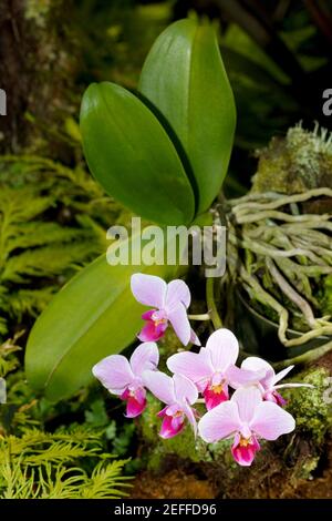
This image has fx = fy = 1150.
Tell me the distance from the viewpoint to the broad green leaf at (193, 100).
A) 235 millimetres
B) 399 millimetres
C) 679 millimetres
C
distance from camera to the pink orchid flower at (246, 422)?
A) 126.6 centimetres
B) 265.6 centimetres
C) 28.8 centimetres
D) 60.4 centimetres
D
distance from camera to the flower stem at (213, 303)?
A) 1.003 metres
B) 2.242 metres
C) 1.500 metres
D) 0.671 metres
D
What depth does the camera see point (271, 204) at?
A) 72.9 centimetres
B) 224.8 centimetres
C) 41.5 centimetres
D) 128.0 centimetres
A
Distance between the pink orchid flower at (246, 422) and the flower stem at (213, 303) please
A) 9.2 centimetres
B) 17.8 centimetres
A
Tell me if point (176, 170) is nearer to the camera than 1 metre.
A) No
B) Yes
B
